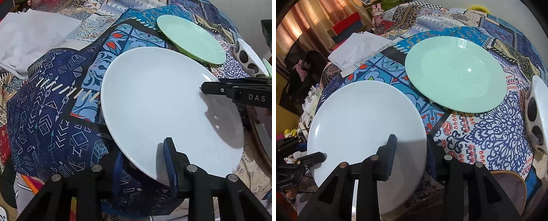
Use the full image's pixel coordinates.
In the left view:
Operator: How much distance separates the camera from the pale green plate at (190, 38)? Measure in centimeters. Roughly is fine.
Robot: ~26 cm.
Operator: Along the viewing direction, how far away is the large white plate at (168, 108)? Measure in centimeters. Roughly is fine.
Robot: ~15 cm.
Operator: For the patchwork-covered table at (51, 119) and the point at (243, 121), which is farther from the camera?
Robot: The point at (243, 121).
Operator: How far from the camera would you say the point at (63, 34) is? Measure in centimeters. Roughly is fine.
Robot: ~33 cm.
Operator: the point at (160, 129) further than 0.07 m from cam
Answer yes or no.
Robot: Yes.
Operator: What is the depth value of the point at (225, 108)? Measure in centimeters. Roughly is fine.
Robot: ~17 cm.
